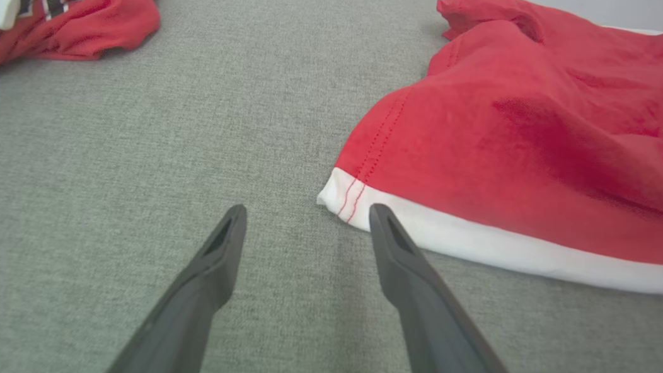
[INFO] estimated depth of pixel <75, 58> (cm): 17.2
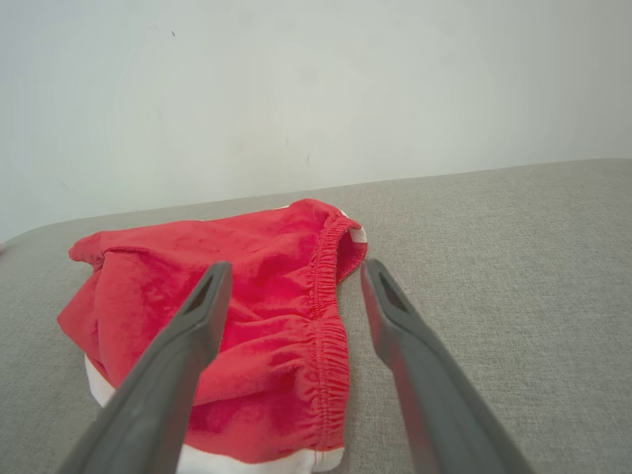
[INFO] estimated depth of pixel <259, 103> (cm): 59.5
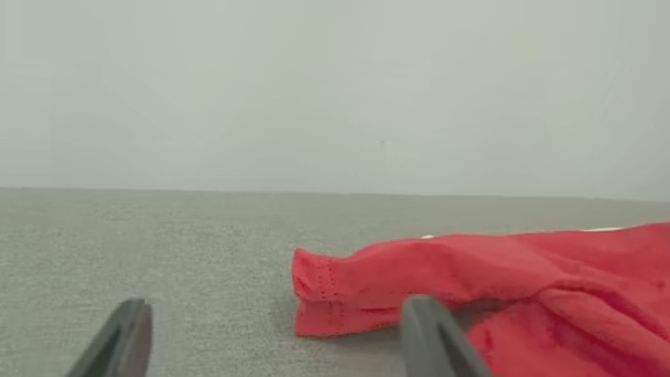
[INFO] estimated depth of pixel <116, 90> (cm): 58.3
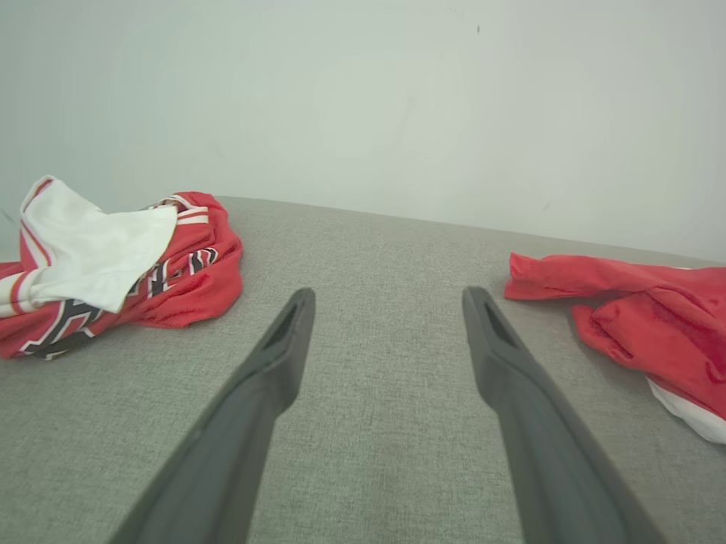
[INFO] estimated depth of pixel <212, 434> (cm): 6.4
